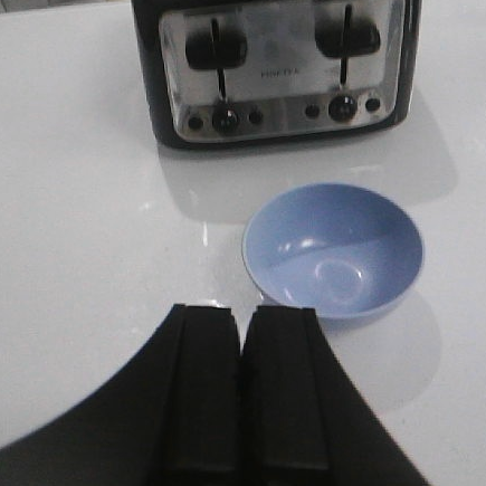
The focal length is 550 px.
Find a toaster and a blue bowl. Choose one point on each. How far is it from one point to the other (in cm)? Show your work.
Toaster: pixel (249, 59), depth ~ 50.0 cm
Blue bowl: pixel (334, 249), depth ~ 46.4 cm
Gap across the image ~ 18.6 cm
Depth gap = 50.0 - 46.4 = 3.6 cm
Total distance = sqrt(gap across the image**2 + depth gap**2) = sqrt(18.6**2 + 3.6**2) = 18.9 cm
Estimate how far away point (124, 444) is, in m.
0.071
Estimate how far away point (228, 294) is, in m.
0.455
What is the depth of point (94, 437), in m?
0.073
